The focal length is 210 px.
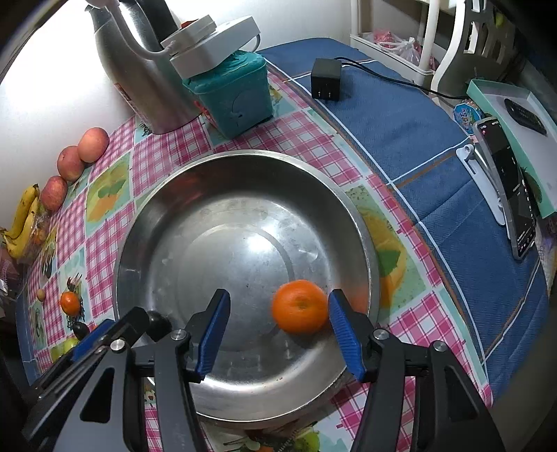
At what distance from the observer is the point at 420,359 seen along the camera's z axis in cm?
5.7

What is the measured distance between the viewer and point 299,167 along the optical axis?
0.545 feet

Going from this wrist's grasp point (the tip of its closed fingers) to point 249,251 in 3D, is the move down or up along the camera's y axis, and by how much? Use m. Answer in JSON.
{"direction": "up", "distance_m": 0.026}

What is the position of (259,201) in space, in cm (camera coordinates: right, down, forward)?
(-1.6, -3.5, 19.7)

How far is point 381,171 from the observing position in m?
0.191

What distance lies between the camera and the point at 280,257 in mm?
181

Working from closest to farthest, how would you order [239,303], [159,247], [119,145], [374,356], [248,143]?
[374,356] → [239,303] → [159,247] → [248,143] → [119,145]

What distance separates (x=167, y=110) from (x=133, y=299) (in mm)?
252

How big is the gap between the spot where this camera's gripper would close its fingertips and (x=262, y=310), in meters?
0.048

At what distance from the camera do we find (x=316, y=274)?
17.0cm

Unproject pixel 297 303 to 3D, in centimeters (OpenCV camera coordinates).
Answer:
(1.4, 4.4, 14.0)

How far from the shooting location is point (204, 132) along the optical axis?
248 millimetres

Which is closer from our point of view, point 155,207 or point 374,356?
point 374,356

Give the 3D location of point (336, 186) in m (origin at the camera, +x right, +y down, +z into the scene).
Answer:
(0.046, -0.040, 0.156)

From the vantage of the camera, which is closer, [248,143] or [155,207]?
[155,207]

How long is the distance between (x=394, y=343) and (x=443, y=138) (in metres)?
0.277

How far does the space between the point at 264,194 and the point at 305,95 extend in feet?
0.561

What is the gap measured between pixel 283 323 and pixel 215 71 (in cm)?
23.4

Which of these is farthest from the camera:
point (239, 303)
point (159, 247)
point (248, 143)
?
point (248, 143)

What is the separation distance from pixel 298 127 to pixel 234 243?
0.153 meters

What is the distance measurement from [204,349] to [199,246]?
5.56 inches

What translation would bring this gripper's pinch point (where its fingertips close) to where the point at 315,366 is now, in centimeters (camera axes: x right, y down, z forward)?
(2.8, 6.0, 1.0)

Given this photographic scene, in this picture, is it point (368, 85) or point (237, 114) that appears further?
point (368, 85)

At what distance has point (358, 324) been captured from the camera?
79 millimetres

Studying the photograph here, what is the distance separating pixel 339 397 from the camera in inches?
5.07

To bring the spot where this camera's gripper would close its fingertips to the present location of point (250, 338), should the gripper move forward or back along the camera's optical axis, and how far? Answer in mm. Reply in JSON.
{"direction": "forward", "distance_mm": 35}

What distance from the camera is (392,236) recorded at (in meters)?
0.169
